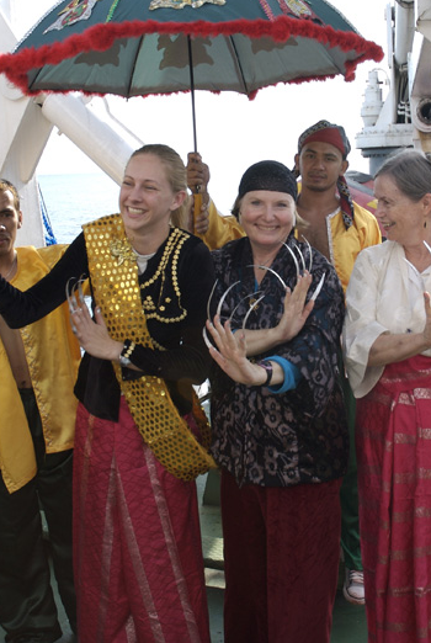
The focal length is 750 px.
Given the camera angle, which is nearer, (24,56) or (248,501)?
(24,56)

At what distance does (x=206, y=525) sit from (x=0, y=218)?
2.00m

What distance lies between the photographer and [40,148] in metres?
5.26

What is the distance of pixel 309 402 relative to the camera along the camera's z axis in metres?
2.35

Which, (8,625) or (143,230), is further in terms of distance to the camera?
(8,625)

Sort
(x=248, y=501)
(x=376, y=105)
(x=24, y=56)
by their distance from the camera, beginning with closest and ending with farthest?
(x=24, y=56) → (x=248, y=501) → (x=376, y=105)

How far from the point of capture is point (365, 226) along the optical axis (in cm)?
323

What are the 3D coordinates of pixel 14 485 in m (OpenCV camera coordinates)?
(-0.73, 0.59, 2.80)

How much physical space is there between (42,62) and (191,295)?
824mm

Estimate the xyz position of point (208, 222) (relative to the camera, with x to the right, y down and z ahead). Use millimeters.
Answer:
(-28, -424, 3181)

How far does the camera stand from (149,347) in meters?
2.39

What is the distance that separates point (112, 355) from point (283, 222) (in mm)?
676

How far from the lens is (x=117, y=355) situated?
2332mm

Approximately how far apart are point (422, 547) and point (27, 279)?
168 centimetres

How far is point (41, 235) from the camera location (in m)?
5.58

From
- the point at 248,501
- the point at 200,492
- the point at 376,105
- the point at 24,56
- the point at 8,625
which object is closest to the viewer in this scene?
the point at 24,56

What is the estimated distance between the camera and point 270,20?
1.98 metres

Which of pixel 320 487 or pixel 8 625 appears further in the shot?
pixel 8 625

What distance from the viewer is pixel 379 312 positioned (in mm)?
2407

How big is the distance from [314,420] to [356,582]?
1250 millimetres

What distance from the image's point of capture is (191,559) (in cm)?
257

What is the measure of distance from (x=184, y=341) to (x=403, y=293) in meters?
0.72

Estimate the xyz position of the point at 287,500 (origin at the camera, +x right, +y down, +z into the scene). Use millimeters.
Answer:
(232, 571, 2439)
